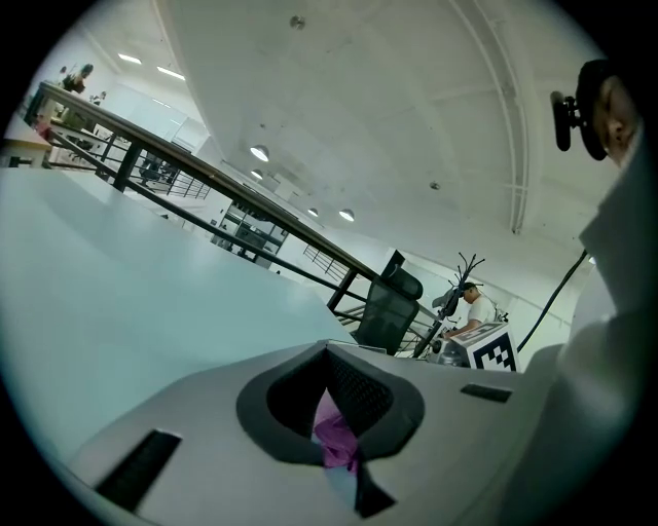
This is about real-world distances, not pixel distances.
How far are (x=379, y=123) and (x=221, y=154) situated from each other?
511.5cm

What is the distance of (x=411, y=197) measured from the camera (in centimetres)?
355.3

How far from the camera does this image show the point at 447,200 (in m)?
2.956

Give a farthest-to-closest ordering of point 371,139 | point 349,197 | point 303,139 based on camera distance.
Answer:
point 349,197
point 303,139
point 371,139

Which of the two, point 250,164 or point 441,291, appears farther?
point 250,164

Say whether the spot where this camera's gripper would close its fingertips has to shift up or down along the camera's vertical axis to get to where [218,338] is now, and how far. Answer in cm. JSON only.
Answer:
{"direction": "down", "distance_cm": 7.4}

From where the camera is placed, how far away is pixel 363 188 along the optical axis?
4220 millimetres

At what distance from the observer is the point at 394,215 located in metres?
4.293

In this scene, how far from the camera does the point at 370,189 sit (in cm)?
410.2

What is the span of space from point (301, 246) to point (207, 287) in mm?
6974

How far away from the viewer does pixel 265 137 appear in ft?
11.765

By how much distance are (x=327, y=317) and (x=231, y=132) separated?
5406mm

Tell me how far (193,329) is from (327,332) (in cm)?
36.0

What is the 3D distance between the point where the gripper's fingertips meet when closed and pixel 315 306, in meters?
0.518

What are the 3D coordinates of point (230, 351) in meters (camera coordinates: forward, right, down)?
(0.201, -0.156, 0.143)

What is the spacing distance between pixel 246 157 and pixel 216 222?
2.726 metres

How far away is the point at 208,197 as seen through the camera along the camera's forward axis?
15.319 feet

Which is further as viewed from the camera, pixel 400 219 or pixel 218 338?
pixel 400 219

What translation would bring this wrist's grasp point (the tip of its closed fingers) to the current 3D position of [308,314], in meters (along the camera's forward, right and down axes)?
(0.399, -0.078, 0.128)

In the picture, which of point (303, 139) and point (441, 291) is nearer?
point (303, 139)

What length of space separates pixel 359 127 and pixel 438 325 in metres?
3.549

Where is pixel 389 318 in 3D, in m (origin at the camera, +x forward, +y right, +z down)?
(1.058, 0.436, 0.422)

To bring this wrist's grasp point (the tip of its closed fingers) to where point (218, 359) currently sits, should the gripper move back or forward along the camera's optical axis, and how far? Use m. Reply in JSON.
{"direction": "forward", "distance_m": 0.065}

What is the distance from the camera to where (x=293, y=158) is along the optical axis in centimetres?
425.6

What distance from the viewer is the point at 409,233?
384.1 centimetres

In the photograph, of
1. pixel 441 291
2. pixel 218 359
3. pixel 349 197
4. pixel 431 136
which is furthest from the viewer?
pixel 349 197

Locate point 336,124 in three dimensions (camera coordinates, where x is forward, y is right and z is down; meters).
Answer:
(2.628, 0.150, -2.865)
